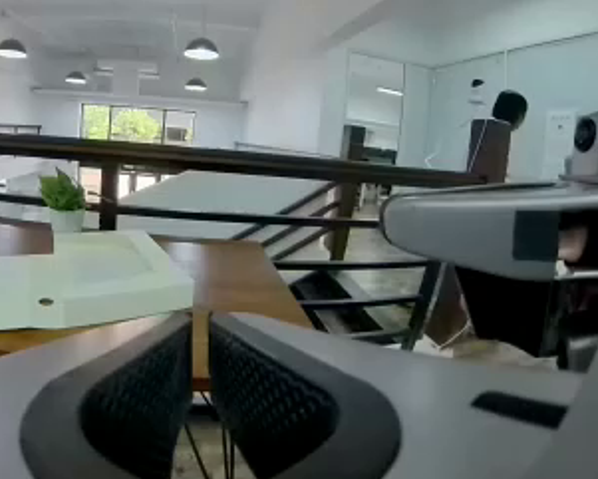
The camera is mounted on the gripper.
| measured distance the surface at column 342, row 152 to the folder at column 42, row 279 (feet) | 8.5 |
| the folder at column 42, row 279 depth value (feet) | 1.5 |
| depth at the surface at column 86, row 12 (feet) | 10.4 |
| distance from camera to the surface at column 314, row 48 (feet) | 11.0 |
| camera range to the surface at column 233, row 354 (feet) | 0.3 |
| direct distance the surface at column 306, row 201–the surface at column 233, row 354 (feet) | 8.8 |
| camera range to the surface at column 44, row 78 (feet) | 12.6 |
